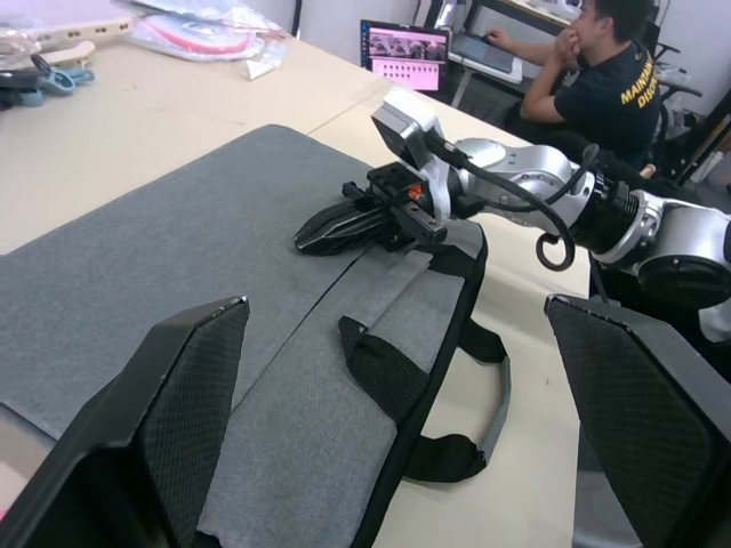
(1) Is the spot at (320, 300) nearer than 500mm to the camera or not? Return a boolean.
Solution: true
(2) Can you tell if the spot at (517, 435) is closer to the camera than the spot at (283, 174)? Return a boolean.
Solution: true
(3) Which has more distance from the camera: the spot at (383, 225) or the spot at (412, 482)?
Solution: spot at (383, 225)
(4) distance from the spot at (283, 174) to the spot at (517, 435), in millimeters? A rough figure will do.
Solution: 297
